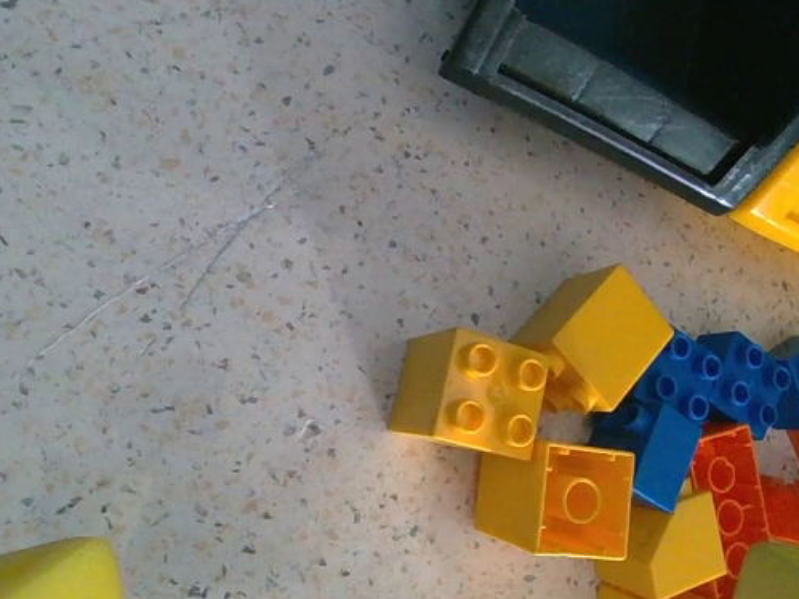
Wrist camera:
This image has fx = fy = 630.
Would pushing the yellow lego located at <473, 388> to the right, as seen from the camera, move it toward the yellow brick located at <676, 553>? yes
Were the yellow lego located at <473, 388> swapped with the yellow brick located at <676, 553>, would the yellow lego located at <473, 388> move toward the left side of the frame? no
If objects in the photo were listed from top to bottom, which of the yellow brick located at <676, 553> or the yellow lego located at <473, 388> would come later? the yellow brick
